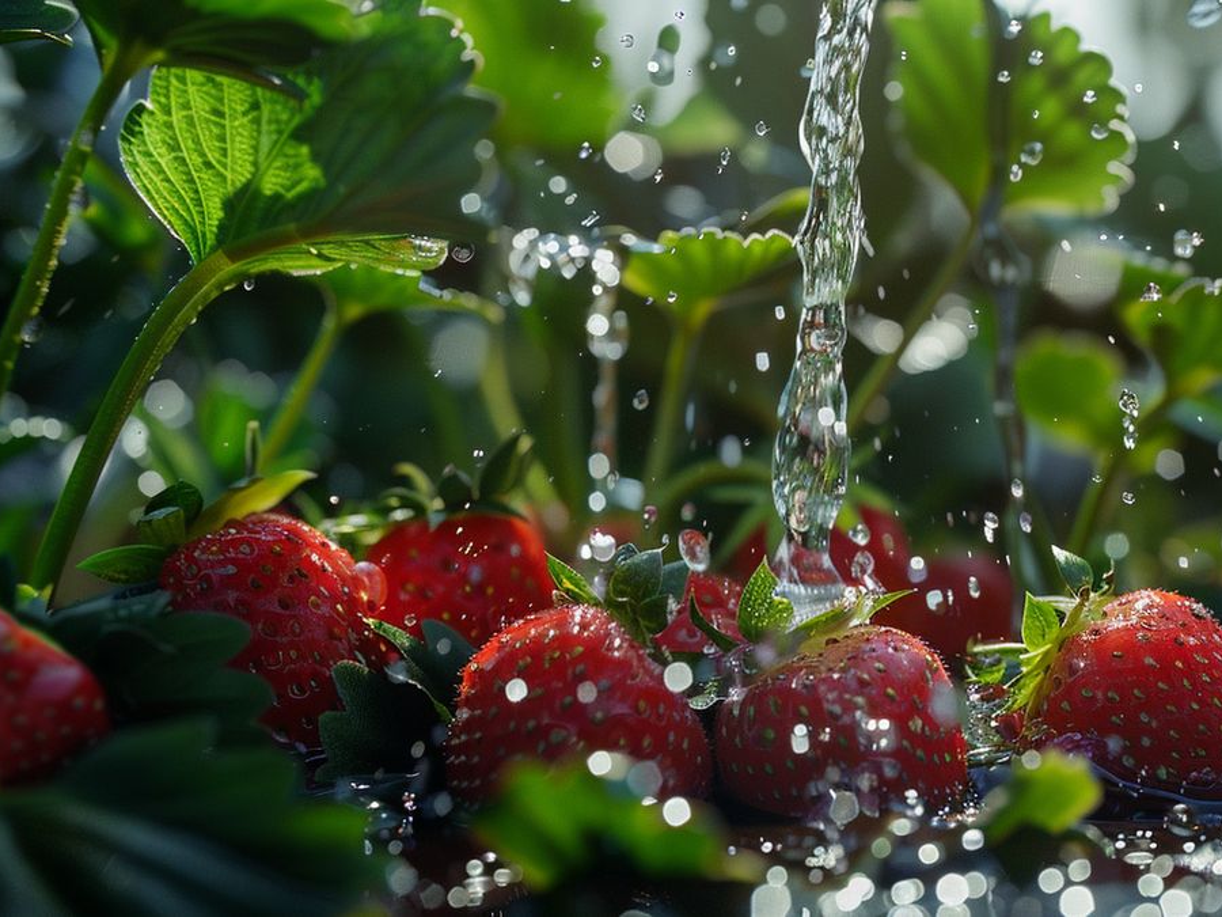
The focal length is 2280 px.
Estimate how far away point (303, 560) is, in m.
0.319
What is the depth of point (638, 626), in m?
0.309
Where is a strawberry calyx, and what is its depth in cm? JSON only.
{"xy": [192, 518], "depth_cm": 32.0}
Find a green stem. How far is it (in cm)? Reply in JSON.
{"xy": [125, 402], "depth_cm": 31.5}
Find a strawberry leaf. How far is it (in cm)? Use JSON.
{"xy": [375, 724], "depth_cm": 30.1}
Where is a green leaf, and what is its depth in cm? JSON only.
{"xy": [603, 830], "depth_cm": 23.5}
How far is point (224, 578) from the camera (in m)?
0.309
